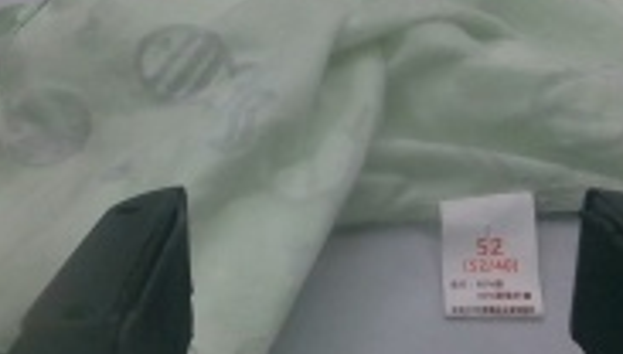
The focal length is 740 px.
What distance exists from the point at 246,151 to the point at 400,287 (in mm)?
42

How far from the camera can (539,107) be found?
0.17 meters

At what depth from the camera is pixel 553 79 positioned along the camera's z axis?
17.2 cm

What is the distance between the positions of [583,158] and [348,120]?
5.4 centimetres

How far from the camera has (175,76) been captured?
0.587 feet

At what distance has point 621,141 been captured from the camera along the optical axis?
16.4 cm

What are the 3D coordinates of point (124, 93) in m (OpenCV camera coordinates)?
(-0.047, -0.021, 0.186)

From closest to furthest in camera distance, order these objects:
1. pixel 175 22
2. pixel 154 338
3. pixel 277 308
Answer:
pixel 154 338
pixel 277 308
pixel 175 22

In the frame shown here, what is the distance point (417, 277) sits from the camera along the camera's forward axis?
0.15m

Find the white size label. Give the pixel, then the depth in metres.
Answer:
(488, 253), 0.154 metres

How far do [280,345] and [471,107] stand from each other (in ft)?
0.24

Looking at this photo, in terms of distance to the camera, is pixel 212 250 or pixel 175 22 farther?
pixel 175 22

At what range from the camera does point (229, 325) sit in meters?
0.13

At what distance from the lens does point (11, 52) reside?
19.4 cm

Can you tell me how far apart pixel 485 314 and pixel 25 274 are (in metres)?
0.09

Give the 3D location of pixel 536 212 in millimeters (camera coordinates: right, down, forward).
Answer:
(49, 8, 161)

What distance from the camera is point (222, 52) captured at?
17.6 cm

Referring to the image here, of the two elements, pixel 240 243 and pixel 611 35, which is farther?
pixel 611 35
